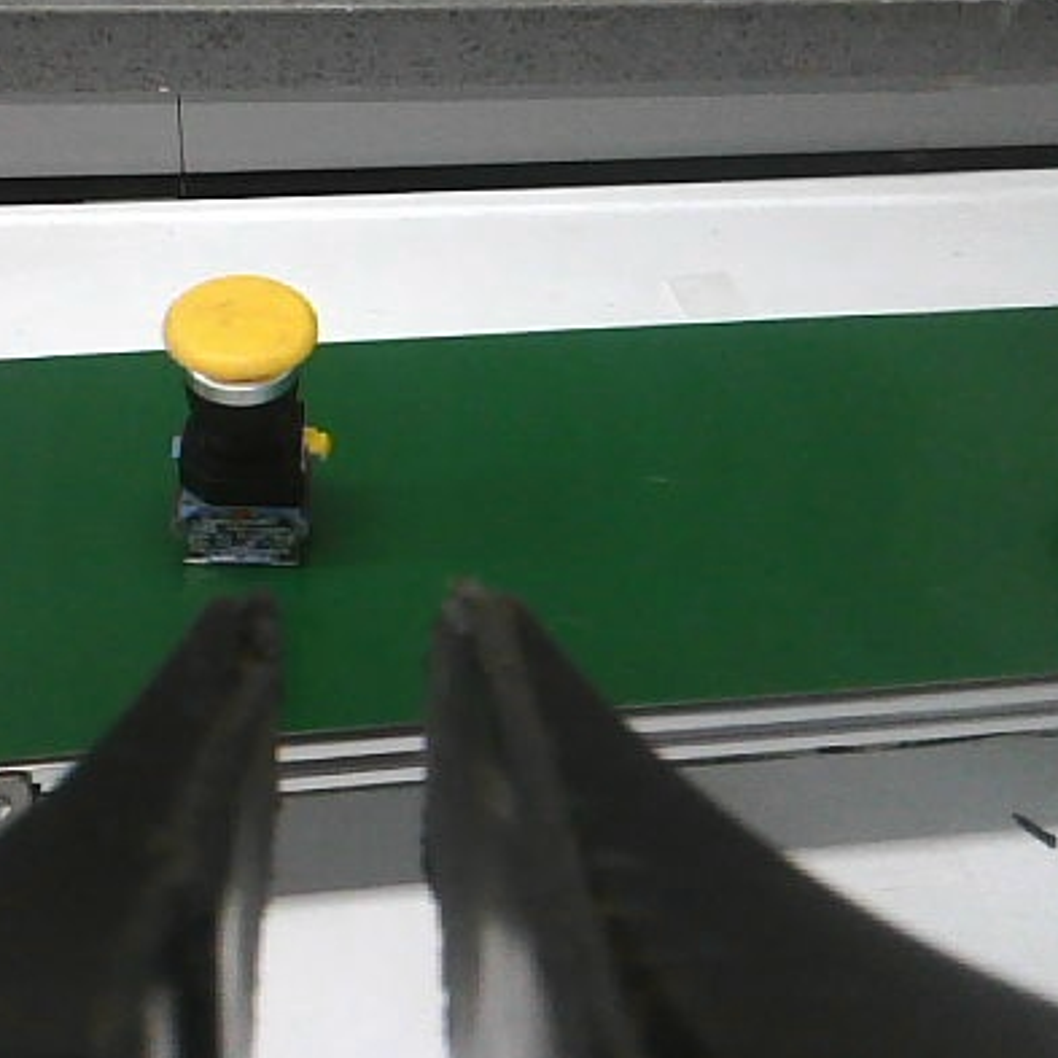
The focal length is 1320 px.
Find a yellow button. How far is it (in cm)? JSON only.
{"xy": [238, 327], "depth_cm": 32.1}
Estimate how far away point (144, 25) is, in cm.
54.9
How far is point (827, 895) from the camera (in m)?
0.072
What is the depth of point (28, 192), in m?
0.615
